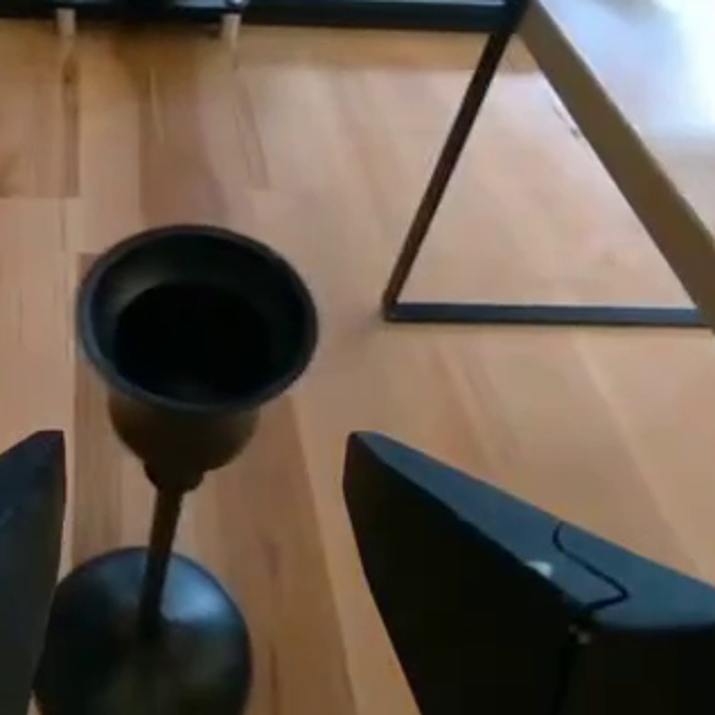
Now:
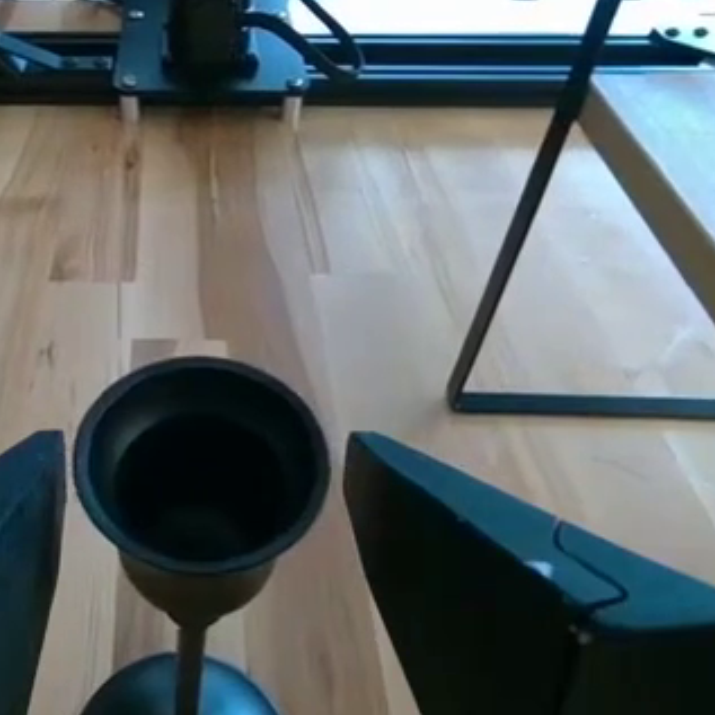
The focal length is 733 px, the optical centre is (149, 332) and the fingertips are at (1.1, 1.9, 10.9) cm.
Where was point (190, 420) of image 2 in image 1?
[183, 288]
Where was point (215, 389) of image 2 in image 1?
[207, 258]
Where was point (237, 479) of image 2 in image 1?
[220, 348]
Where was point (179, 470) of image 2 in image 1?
[163, 341]
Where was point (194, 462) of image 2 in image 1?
[178, 332]
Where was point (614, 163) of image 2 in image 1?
[552, 72]
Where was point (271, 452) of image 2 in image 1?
[260, 317]
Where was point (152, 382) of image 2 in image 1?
[148, 247]
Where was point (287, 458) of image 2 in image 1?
[275, 320]
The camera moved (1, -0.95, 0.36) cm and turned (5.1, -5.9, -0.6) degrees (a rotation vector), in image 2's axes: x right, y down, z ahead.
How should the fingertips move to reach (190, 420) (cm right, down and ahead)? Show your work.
Match in image 1: (183, 288)
Lens distortion: small
Without the rotation = (183, 288) rotated by (-5.1, 5.9, 0.6) degrees = (259, 354)
Parallax in x = 259 - 190 = 69 px
Pixels from centre = 259 - 149 = 110 px
Depth = (focal length × move right - pixels from centre × move ahead) / parallax = (733 × 1 - 110 × 0.36) / 69 = (733 - 39.6) / 69 = 693.4 / 69 = 10.0 cm
Right of the camera = (x - centre x) × depth / focal length = (190 - 149) × 10.0 / 733 = 0.6 cm
Down from the camera = (y - centre y) × depth / focal length = (420 - 332) × 10.0 / 733 = 1.2 cm
Offset = (right, down, depth) - fingertips = (0.6, 1.2, 10.0) - (1.1, 1.9, 10.9) = (-0.5, -0.7, -0.9) cm
Would the fingertips close on that exact spot? yes
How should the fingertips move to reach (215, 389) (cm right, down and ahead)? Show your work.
Match in image 1: (207, 258)
Lens distortion: small
Without the rotation = (207, 258) rotated by (-5.1, 5.9, 0.6) degrees = (284, 324)
Parallax in x = 284 - 215 = 69 px
Pixels from centre = 284 - 149 = 135 px
Depth = (focal length × move right - pixels from centre × move ahead) / parallax = (733 × 1 - 135 × 0.36) / 69 = (733 - 48.6) / 69 = 684.4 / 69 = 9.9 cm
Right of the camera = (x - centre x) × depth / focal length = (215 - 149) × 9.9 / 733 = 0.9 cm
Down from the camera = (y - centre y) × depth / focal length = (389 - 332) × 9.9 / 733 = 0.8 cm
Offset = (right, down, depth) - fingertips = (0.9, 0.8, 9.9) - (1.1, 1.9, 10.9) = (-0.2, -1.1, -1.0) cm
Would the fingertips close on that exact spot? maybe
